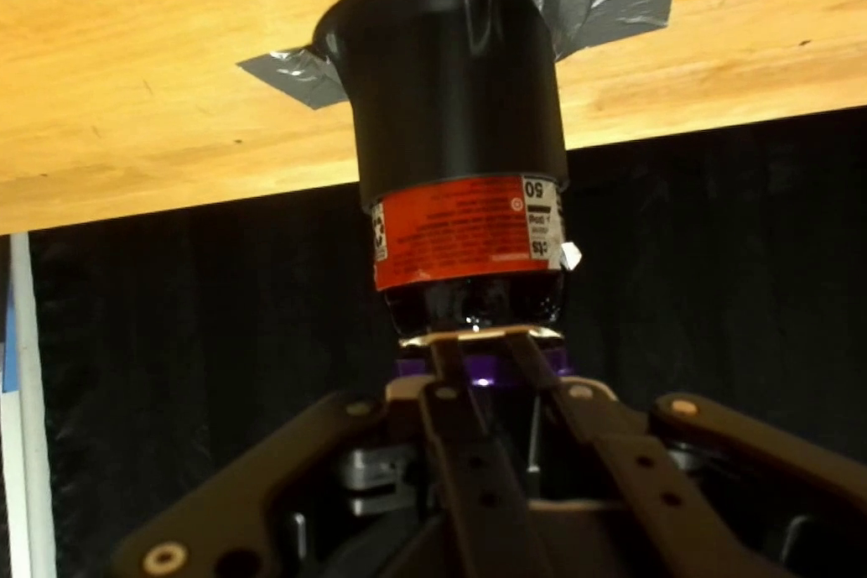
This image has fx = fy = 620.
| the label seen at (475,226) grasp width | 33 mm. |
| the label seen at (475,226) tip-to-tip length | 68 mm. |
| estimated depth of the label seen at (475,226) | 211 mm. |
